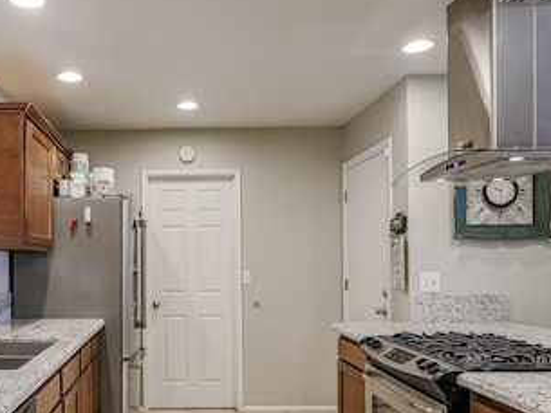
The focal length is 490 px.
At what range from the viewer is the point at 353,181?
4179mm

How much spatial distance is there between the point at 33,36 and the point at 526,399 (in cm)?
253

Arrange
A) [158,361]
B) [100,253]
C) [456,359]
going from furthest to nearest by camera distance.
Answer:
1. [158,361]
2. [100,253]
3. [456,359]

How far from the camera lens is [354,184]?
4140 millimetres

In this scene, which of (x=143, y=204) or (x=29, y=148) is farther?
(x=143, y=204)

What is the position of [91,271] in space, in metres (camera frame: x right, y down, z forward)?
(-1.23, 0.43, 3.02)

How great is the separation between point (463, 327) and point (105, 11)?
2.53 metres

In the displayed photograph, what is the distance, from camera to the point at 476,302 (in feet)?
10.6

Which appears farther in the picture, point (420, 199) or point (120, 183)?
point (120, 183)

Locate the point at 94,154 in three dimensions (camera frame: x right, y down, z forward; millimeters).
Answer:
(-1581, -461, 4050)

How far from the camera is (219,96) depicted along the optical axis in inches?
137

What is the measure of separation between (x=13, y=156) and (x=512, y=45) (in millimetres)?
2386

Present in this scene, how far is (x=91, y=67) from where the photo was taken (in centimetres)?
279

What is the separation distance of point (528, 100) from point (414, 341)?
1.10 meters

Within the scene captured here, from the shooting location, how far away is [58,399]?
1.87 meters

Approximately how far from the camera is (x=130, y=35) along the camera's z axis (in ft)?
8.08

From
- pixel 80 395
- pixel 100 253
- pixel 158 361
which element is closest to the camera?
pixel 80 395

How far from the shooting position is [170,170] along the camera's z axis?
13.6 ft

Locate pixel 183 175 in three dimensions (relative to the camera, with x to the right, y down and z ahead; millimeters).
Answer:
(-824, -262, 4185)

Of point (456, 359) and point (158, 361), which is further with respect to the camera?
point (158, 361)

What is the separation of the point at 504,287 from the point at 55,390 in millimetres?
2692

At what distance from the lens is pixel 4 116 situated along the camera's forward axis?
8.22 feet

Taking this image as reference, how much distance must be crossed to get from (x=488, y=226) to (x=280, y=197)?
1611 millimetres
